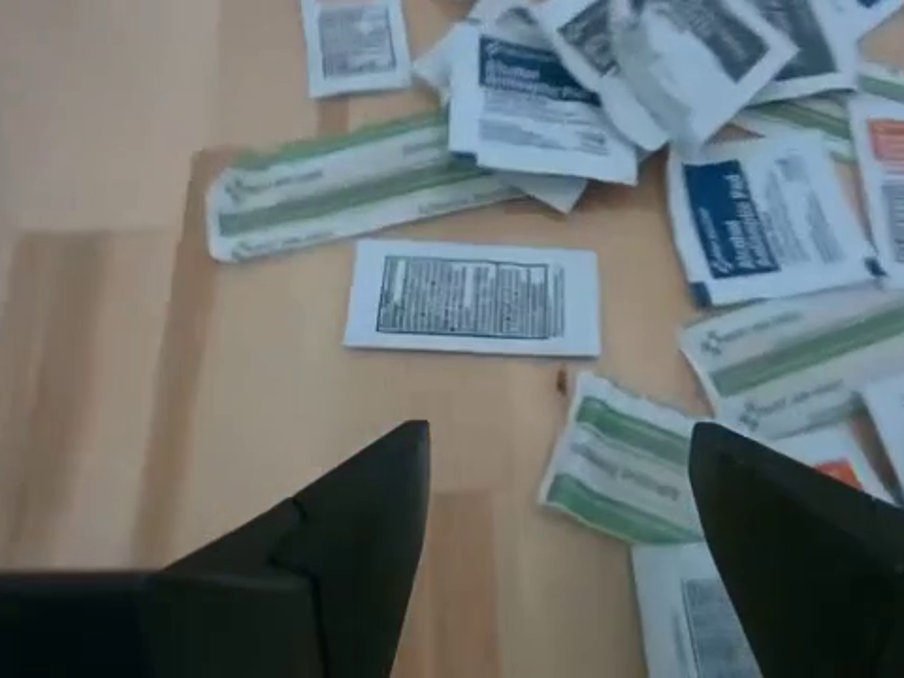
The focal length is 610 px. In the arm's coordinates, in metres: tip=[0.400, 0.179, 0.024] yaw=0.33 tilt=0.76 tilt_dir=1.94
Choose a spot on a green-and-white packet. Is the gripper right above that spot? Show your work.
Green-and-white packet: pixel (618, 483)
Going straight down, the gripper lands at: (553, 479)
Error right in the image ≈ 0.015 m
Error up in the image ≈ -0.001 m
Image right, in the arm's axes = (cos(yaw), sin(yaw)) = (cos(0.33), sin(0.33)) = (0.946, 0.324)
Image up, in the arm's axes = (-sin(yaw), cos(yaw)) = (-0.324, 0.946)
Move = error right · image right + error up · image up = 0.015 · (0.946, 0.324) + (-0.001) · (-0.324, 0.946) = (0.015, 0.004) m
Target = tip + move = (0.400, 0.179) + (0.015, 0.004) = (0.415, 0.183) m
Length of the move = √(0.015² + 0.004²) = 0.016 m
Lined up (within 0.02 m)? 0.016 < 0.02, so yes
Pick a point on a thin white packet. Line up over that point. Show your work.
Thin white packet: pixel (358, 53)
Going straight down, the gripper lands at: (553, 479)
Error right in the image ≈ -0.056 m
Error up in the image ≈ 0.128 m
Image right, in the arm's axes = (cos(yaw), sin(yaw)) = (cos(0.33), sin(0.33)) = (0.946, 0.324)
Image up, in the arm's axes = (-sin(yaw), cos(yaw)) = (-0.324, 0.946)
Move = error right · image right + error up · image up = -0.056 · (0.946, 0.324) + 0.128 · (-0.324, 0.946) = (-0.094, 0.103) m
Target = tip + move = (0.400, 0.179) + (-0.094, 0.103) = (0.306, 0.282) m
Length of the move = √((-0.094)² + 0.103²) = 0.139 m
Lined up already (within 0.02 m)? 0.139 ≥ 0.02, so no
